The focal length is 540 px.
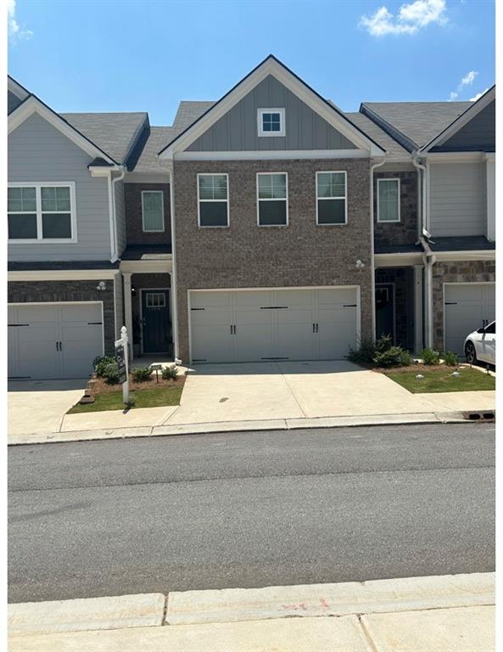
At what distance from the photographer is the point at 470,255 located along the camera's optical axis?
17.1 meters

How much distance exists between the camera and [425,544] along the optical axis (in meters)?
5.09

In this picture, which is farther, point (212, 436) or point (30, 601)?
point (212, 436)

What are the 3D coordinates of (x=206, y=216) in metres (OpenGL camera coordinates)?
(-1.41, 3.45, -17.00)

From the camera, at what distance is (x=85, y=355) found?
16969 millimetres

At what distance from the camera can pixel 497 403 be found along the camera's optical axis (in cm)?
309

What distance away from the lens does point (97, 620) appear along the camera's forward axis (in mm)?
3980

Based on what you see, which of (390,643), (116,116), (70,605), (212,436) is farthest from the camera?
(116,116)

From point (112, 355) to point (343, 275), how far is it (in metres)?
7.66

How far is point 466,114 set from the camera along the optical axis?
698 inches

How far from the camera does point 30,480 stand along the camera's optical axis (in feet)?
24.8

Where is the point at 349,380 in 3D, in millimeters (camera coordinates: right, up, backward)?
(2569, -1441, -14258)

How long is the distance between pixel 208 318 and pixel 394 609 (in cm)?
1387

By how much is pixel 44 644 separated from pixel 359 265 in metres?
14.8

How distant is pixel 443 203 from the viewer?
17953mm

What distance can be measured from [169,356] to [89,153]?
731 cm

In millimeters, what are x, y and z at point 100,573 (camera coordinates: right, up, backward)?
(-1329, -2176, -4766)

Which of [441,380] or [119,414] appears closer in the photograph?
[119,414]

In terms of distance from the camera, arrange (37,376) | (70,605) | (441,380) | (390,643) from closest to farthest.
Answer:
(390,643), (70,605), (441,380), (37,376)

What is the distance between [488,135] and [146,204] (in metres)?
11.9

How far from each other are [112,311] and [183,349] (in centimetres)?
249

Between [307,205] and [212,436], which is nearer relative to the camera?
[212,436]

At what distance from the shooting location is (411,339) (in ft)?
63.9
